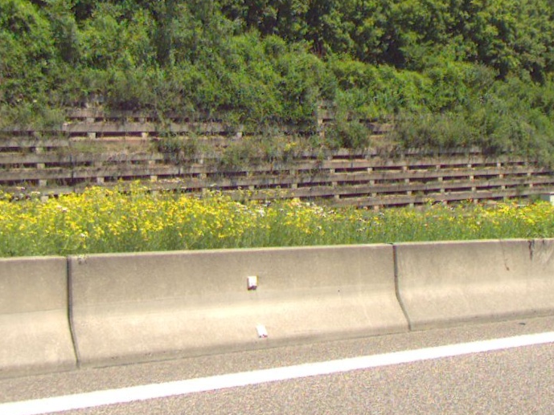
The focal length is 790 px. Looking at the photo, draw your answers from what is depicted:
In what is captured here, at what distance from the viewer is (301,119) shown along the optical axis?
3764 cm

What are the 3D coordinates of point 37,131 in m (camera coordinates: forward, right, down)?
(29.44, -9.22, -2.81)

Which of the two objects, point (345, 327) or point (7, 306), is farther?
point (345, 327)

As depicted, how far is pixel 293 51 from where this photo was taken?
3836 cm

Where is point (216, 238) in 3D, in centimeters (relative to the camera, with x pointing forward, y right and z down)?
(765, -60, 29)

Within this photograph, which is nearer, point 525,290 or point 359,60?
point 525,290

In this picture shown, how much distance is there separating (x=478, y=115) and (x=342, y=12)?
9.65m

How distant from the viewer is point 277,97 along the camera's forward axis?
37.0m

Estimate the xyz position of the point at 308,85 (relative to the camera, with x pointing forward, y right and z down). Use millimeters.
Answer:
(38168, 1403, -5646)

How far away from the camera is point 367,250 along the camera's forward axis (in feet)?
26.2

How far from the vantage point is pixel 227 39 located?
35773mm

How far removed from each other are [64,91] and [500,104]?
2629cm

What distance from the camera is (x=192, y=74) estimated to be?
33.9 m

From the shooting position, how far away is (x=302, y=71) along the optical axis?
37.6 m

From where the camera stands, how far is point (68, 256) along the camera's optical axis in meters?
6.09

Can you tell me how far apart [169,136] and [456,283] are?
25394mm

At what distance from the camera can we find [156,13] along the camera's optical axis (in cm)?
4001

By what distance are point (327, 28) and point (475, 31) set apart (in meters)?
9.76

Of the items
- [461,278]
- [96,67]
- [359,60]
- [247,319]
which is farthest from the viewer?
[359,60]

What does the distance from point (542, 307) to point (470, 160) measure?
35889 millimetres

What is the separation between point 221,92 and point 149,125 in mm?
3865

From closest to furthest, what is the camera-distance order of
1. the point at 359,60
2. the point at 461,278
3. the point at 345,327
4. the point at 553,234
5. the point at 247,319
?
the point at 247,319
the point at 345,327
the point at 461,278
the point at 553,234
the point at 359,60
